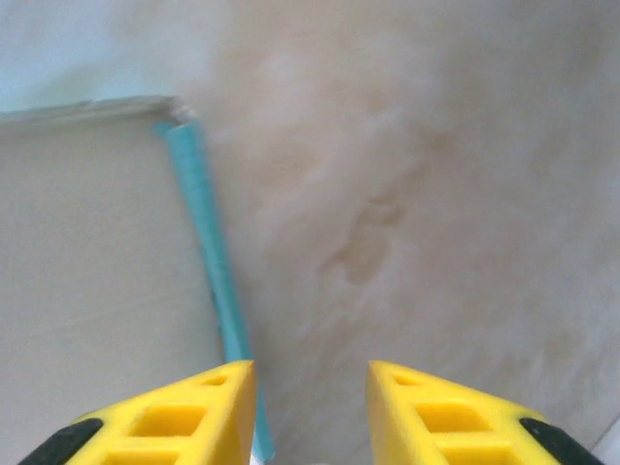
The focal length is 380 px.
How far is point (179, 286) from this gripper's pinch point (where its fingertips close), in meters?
0.065

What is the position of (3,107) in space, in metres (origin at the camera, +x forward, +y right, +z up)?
(0.096, -0.078, 0.033)

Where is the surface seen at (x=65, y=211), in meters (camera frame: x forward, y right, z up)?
(0.110, -0.072, 0.007)

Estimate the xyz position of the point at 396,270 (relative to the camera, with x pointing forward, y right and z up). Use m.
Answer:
(0.179, 0.040, -0.016)

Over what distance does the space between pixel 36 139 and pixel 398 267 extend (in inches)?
5.67

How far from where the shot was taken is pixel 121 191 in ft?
0.377

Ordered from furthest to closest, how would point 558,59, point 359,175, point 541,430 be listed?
point 558,59 > point 359,175 > point 541,430

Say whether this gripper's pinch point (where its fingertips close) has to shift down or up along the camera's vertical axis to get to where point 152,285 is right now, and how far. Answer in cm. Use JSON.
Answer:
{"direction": "up", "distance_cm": 1.9}

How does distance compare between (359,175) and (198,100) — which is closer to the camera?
(198,100)

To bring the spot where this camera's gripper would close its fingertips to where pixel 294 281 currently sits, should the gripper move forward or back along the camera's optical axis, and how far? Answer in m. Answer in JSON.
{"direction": "forward", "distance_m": 0.062}

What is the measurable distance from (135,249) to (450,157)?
13.3cm

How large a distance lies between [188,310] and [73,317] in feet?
0.120

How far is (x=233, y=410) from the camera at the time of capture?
72 millimetres

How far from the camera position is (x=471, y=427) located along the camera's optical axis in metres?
0.071

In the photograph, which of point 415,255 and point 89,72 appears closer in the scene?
point 89,72

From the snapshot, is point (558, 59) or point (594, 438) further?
point (594, 438)

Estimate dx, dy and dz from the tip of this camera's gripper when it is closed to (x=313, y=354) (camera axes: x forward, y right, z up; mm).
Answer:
(81, 1, -19)

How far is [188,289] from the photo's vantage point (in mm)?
137

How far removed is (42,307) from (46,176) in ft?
0.137

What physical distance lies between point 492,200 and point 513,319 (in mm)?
94

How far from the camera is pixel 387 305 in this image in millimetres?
185

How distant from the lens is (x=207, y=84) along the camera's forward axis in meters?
0.115

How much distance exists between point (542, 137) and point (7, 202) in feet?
0.723

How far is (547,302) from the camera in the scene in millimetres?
250

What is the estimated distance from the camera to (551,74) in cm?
17.6

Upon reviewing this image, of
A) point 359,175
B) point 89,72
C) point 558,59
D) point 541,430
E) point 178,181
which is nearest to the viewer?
point 541,430

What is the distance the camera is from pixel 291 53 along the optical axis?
122 mm
